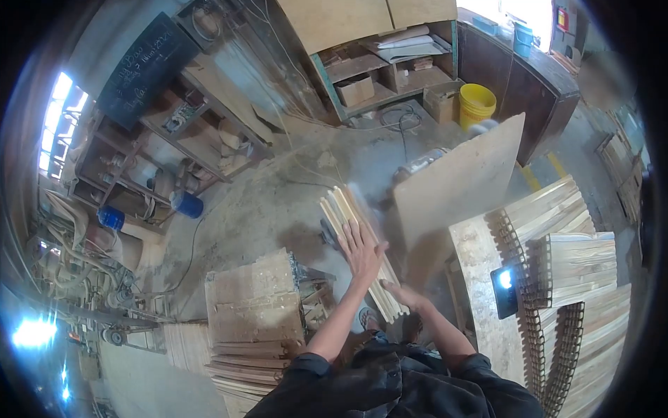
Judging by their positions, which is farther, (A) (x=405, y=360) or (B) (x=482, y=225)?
(B) (x=482, y=225)

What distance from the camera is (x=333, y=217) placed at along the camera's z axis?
642 mm

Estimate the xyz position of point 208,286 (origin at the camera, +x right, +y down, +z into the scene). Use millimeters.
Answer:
(-665, 408, 953)

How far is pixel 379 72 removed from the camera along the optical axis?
1.659 meters

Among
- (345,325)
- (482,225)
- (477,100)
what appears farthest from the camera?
(477,100)

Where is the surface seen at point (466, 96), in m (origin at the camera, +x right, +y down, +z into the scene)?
(1.101, -0.943, 1.371)

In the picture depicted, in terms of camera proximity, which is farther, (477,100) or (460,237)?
(477,100)

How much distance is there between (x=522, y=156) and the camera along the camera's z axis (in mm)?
1267

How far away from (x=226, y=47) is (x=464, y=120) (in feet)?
7.745

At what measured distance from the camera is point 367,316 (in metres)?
1.303

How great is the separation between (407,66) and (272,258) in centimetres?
212.0

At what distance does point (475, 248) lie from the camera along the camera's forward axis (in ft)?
1.894

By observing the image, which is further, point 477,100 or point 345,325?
point 477,100

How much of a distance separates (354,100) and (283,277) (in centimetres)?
159.3

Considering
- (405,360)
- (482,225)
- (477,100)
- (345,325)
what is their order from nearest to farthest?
(405,360) → (345,325) → (482,225) → (477,100)

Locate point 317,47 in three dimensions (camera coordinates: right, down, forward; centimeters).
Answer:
(-9.8, -109.4, 115.8)

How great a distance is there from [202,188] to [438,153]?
2.632 meters

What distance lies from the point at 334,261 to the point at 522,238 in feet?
4.305

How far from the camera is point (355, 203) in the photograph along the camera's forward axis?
2.178 feet

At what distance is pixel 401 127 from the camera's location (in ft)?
6.092

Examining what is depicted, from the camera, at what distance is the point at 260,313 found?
0.818 m

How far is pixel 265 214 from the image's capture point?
195.8cm

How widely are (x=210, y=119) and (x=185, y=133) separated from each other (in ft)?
1.126
